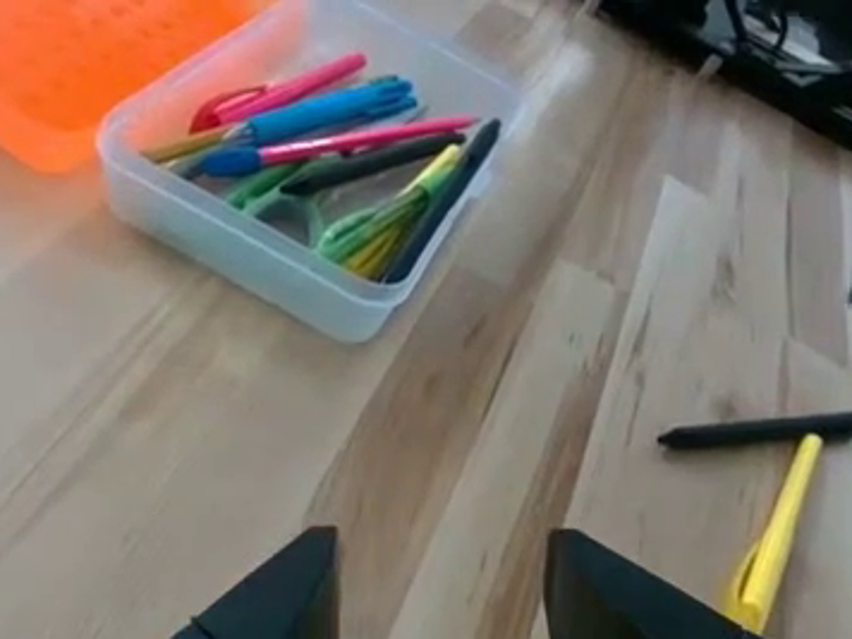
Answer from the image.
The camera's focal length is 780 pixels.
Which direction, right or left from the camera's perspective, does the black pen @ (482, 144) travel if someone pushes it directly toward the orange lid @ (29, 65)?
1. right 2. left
2.
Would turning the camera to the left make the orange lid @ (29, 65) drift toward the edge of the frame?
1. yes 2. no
2.
